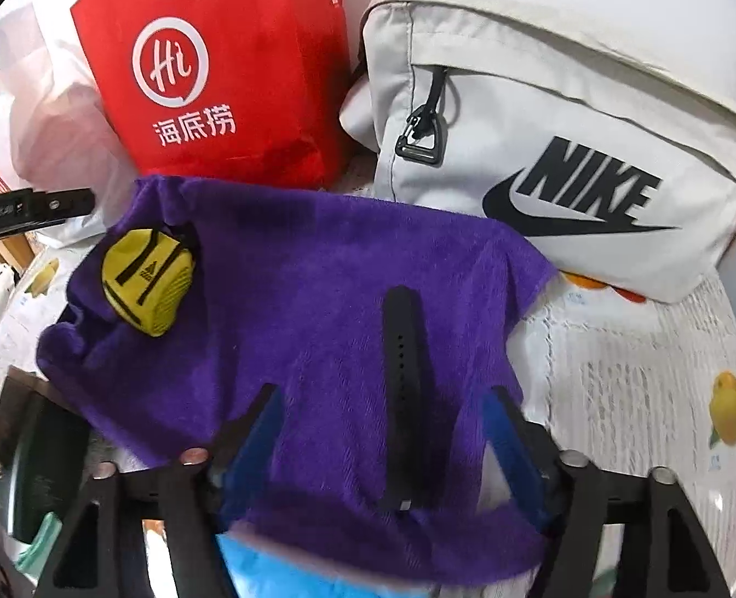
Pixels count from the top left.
Depth-wise, how much farther is the purple towel at (322, 279) than the black strap at (402, 394)? Measure in cm. 5.7cm
Compute the depth of the grey Nike bag at (568, 148) in camera coordinates. Measure in cm. 15.7cm
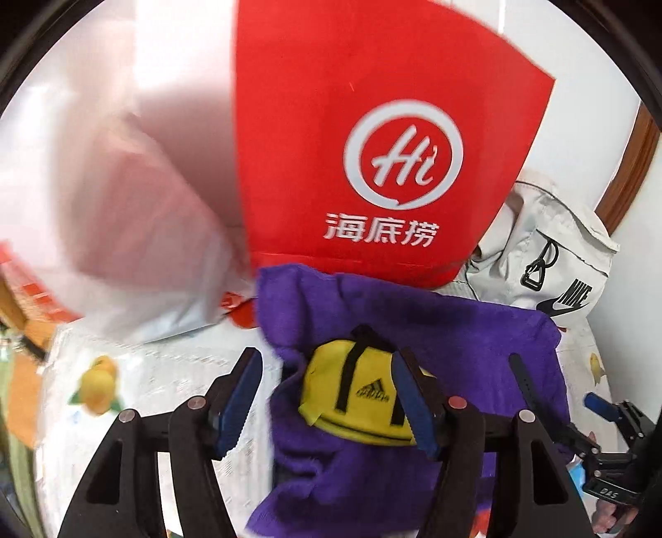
Depth-wise, how much farther is the spot at (368, 404) than the white plastic bag at (123, 207)? Measure in cm. 7.6cm
Compute the depth of the small yellow pouch at (356, 397) in camera coordinates. Measure in cm. 18.3cm
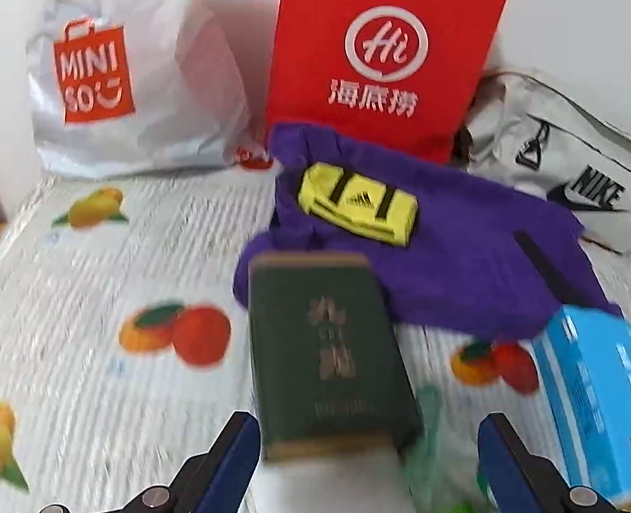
Depth-wise, how much farther is the red paper bag at (382, 44) than the white Miniso bag at (122, 44)? Measure in cm. 9.5cm
Compute the depth of the dark green box at (327, 347) in camera coordinates. Measure in cm. 19.4cm
